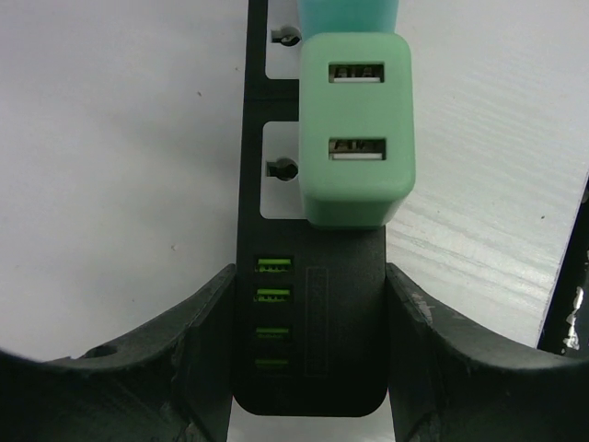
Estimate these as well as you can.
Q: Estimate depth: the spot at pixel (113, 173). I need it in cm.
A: 18.0 centimeters
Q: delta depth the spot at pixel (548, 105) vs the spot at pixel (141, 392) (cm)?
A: 10.7 centimeters
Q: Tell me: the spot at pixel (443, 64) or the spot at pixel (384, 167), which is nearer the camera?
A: The spot at pixel (384, 167)
